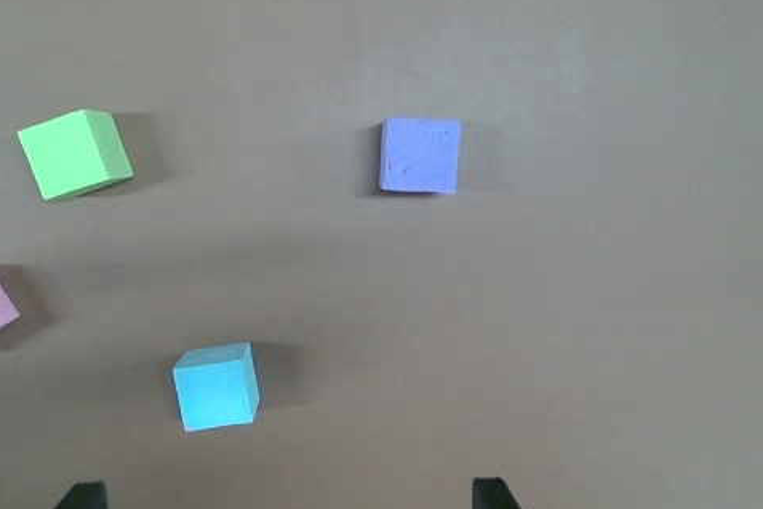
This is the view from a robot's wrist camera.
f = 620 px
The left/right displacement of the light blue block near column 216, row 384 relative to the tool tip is 8.6 cm left.
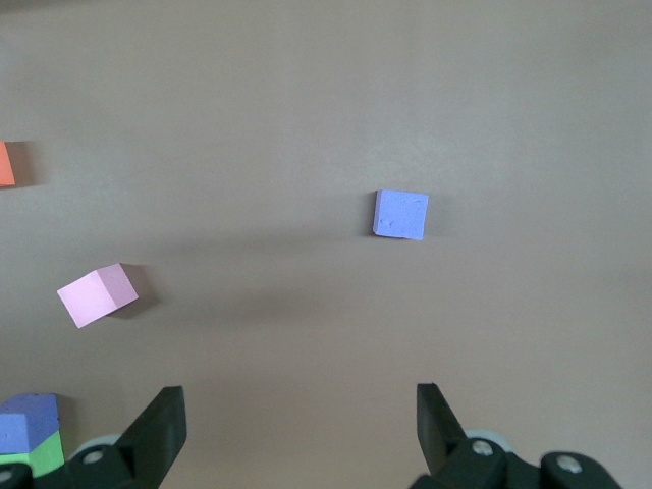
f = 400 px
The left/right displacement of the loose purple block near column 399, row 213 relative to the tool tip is 10.5 cm right.
